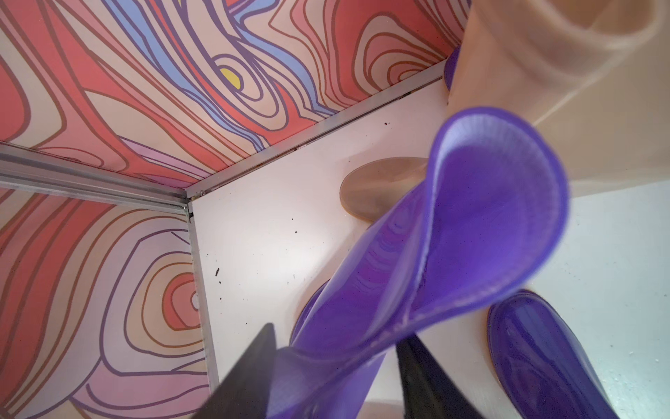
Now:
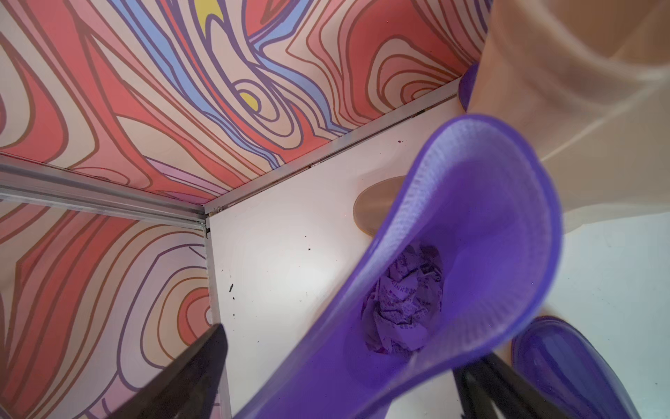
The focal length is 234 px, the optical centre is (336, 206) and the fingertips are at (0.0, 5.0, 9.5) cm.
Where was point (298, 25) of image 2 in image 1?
out of view
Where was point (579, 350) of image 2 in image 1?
[547, 319]
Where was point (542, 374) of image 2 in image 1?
[514, 342]
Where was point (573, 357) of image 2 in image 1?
[541, 325]
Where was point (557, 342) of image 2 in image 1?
[528, 312]
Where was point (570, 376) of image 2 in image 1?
[538, 342]
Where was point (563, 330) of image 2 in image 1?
[534, 301]
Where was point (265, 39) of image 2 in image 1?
[246, 10]
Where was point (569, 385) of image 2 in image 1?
[537, 350]
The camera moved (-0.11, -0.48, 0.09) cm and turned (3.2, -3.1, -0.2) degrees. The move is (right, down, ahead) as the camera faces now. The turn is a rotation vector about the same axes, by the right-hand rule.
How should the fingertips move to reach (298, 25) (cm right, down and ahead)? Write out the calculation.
Match in image 1: out of view, so can't triangulate
Depth ≈ 24.0 cm
Right of the camera ≈ -3.8 cm
Down from the camera ≈ -17.4 cm
From the fingertips = (right, down, depth) - fingertips = (-3.8, -17.4, 24.0) - (0.0, 5.0, 9.5) = (-3.8, -22.4, 14.5) cm
Between the fingers? no
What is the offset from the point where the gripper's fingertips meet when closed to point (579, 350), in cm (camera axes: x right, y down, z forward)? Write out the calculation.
Match in image 1: (547, 319)
Lens distortion: small
With the camera's turn undone = (547, 319) rotated by (-3.2, 3.1, 0.2) degrees = (578, 343)
Parallax in y = 343 - 350 = -7 px, too small to triangulate
Depth ≈ 21.7 cm
Right of the camera ≈ 22.6 cm
Down from the camera ≈ 12.6 cm
From the fingertips = (right, down, depth) - fingertips = (22.6, 12.6, 21.7) - (0.0, 5.0, 9.5) = (22.6, 7.6, 12.2) cm
Between the fingers? no
